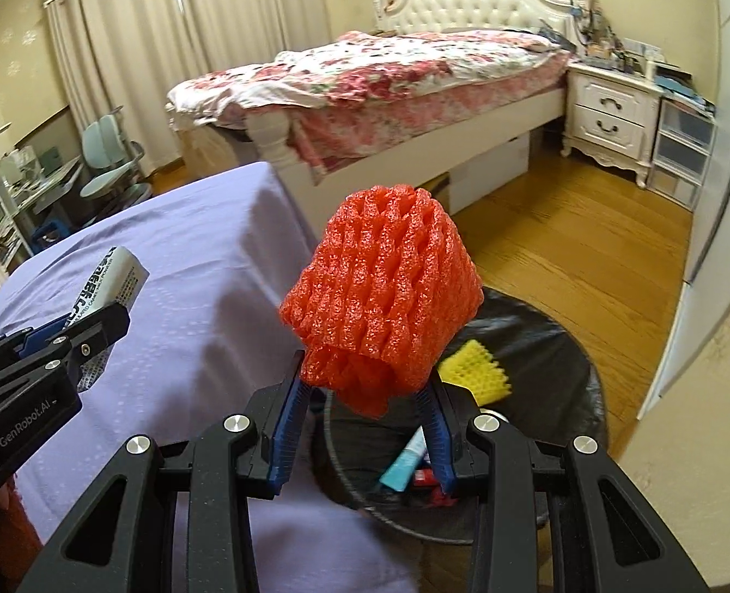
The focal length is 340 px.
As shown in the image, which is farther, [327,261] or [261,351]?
[261,351]

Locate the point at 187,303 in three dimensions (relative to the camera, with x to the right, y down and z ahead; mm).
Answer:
(-141, 7, 242)

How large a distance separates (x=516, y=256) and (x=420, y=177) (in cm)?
42.8

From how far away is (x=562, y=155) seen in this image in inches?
60.73

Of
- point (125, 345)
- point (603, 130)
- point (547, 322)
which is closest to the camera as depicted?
point (125, 345)

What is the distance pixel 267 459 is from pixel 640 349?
1.052 meters

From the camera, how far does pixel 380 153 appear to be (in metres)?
0.852

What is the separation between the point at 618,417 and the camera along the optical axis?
62.0cm

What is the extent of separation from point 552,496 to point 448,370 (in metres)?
0.273

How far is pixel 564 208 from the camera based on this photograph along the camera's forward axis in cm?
121.7

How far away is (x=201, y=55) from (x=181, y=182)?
1.155 m

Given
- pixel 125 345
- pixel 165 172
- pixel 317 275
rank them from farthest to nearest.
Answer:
pixel 165 172 > pixel 125 345 > pixel 317 275

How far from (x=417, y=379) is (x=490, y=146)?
1.307m

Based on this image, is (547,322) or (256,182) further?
(256,182)

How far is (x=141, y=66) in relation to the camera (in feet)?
5.773

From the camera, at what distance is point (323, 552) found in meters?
0.201

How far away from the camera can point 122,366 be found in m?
0.205

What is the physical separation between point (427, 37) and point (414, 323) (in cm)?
203.1

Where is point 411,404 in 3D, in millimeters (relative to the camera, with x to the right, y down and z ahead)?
(51, 122, 362)

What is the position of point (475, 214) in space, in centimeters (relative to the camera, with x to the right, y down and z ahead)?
(44.4, -32.3, 126.5)

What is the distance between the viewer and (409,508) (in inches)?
10.14

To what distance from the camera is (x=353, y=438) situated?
0.303 m

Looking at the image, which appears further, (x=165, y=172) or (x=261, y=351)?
(x=165, y=172)
